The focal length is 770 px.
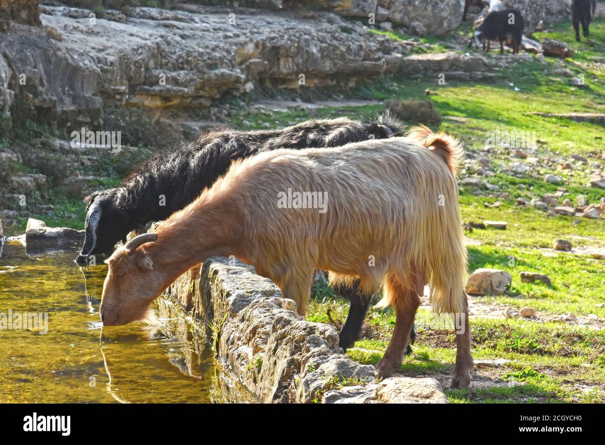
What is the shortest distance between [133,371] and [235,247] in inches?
46.6

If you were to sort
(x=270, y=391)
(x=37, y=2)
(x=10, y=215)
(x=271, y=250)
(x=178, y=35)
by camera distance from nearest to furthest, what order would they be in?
(x=270, y=391)
(x=271, y=250)
(x=10, y=215)
(x=37, y=2)
(x=178, y=35)

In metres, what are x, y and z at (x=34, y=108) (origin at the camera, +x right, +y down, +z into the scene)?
(-4.66, -1.98, 13.47)

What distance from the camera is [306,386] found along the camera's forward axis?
3975 millimetres

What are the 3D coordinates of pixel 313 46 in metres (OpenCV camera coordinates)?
(0.30, -4.69, 20.61)

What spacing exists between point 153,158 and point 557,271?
19.0 feet

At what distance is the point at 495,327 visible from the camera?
24.6 ft

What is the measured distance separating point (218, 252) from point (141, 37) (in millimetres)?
11859

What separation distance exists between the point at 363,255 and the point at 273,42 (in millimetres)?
14638

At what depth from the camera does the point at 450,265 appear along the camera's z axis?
6.27 m

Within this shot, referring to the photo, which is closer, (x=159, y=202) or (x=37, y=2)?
(x=159, y=202)

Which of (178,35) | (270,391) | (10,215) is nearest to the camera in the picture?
(270,391)

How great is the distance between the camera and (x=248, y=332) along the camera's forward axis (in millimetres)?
5090

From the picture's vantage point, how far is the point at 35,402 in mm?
4793

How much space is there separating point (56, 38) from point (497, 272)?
31.6 ft

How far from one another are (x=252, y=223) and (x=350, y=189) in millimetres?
792

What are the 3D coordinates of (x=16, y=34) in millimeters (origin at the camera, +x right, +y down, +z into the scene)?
(-5110, -3369, 13867)

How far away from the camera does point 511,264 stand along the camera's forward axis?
10641 mm

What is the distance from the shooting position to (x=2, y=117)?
12.8m

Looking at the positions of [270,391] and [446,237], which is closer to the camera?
[270,391]

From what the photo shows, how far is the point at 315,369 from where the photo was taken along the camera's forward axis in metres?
4.05

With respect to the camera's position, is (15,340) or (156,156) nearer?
(15,340)

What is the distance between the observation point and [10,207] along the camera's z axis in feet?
38.8
